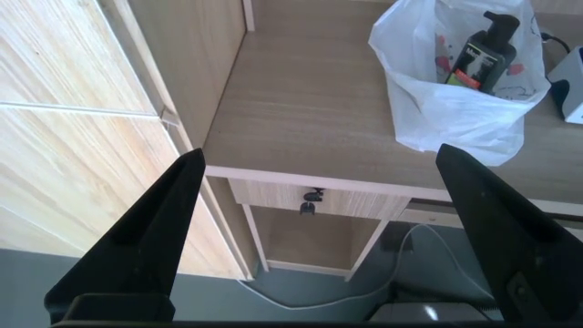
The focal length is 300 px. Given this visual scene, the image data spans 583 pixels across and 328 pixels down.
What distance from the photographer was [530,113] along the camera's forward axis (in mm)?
467

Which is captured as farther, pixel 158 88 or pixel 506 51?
pixel 506 51

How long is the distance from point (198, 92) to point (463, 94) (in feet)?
1.05

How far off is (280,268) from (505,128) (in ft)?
2.61

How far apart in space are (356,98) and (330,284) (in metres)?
0.69

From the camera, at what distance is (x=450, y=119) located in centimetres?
36.2

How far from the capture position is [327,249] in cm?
92.1

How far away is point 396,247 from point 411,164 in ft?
2.32

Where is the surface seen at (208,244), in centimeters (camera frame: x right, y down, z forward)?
(-17.2, 15.9, 65.8)

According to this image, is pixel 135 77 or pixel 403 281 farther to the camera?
pixel 403 281

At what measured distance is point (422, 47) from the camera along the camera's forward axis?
50.5 centimetres

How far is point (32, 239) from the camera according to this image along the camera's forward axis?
2.780 ft

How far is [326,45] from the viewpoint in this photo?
0.56 meters

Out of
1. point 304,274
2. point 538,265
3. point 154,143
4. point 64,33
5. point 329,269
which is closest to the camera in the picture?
point 538,265

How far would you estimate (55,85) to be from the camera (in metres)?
0.30

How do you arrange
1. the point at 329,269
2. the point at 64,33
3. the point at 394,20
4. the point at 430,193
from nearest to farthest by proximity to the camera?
the point at 64,33 < the point at 430,193 < the point at 394,20 < the point at 329,269

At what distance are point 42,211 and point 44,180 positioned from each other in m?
0.17

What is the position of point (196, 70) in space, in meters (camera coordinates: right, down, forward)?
(-0.114, -0.124, 0.378)

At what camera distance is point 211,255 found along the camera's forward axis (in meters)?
0.72

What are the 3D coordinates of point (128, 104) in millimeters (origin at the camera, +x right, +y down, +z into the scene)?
(-161, -68, 309)

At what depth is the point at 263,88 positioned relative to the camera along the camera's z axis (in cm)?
49.4

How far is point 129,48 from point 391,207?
400 millimetres

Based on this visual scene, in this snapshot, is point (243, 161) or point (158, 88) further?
point (243, 161)
